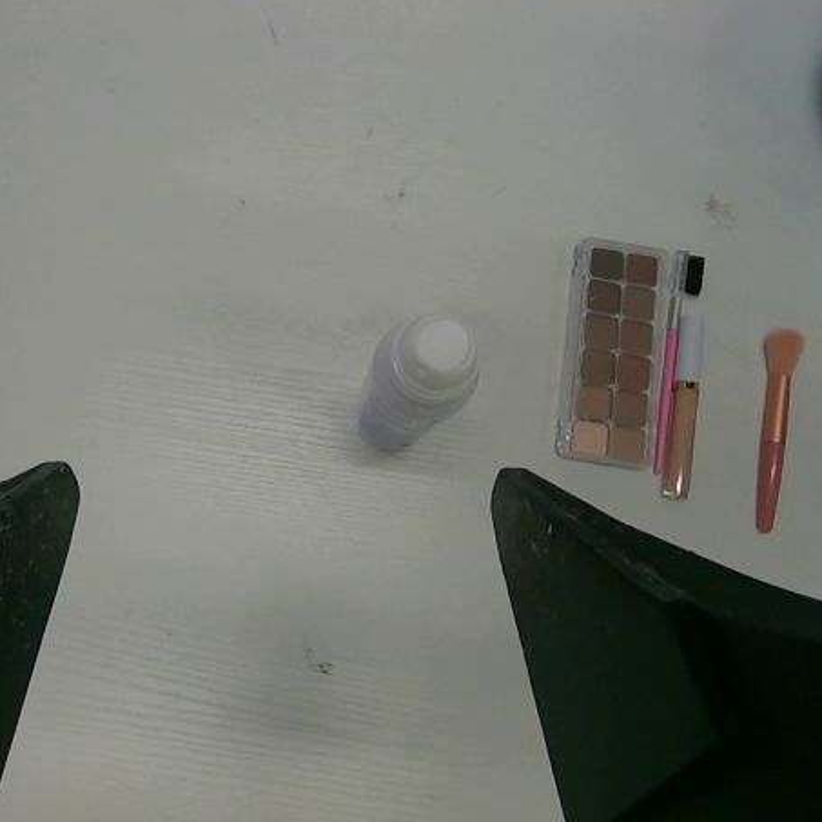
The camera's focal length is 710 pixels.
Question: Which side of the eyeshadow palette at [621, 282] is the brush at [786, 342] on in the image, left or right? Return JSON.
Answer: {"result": "right"}

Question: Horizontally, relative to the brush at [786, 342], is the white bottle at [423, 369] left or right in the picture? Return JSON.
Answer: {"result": "left"}

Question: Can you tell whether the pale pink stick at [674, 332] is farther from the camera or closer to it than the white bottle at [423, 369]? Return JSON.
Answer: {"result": "farther"}

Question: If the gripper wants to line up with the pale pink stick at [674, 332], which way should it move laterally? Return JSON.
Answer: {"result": "right"}

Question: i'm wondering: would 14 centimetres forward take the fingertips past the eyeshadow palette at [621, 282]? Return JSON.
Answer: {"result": false}

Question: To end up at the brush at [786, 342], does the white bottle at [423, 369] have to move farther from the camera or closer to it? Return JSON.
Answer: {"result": "farther"}

